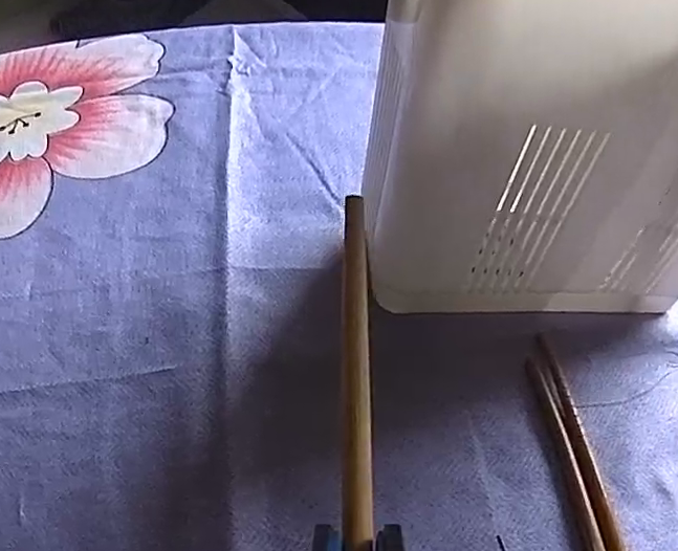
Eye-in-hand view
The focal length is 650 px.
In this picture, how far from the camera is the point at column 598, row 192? 183 mm.
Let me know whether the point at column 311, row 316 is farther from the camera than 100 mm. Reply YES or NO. YES.
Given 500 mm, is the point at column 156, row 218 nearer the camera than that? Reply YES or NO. YES.
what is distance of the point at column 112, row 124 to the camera 291 mm.
